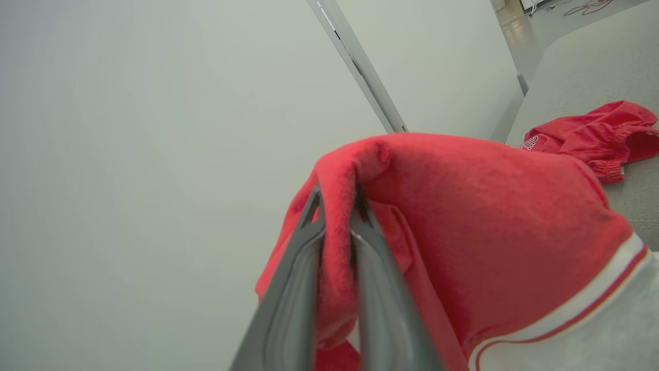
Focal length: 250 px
The estimated depth of pixel column 358, row 128 from the camera is 66.3cm.
The estimated depth of pixel column 263, row 202 from the camera is 49.7cm.
The estimated depth of pixel column 485, row 119 from the camera is 104.7cm.
The estimated depth of pixel column 349, row 70 from the camera is 65.5cm.
The estimated depth of pixel column 564, row 27 from the camera is 215.3cm.
The estimated depth of pixel column 529, row 129 from the camera is 64.1cm.
The range from the camera to pixel column 168, row 115 is 40.4cm.
The real-world distance between pixel column 358, row 128 and pixel column 529, row 129 is approximately 44.4cm.
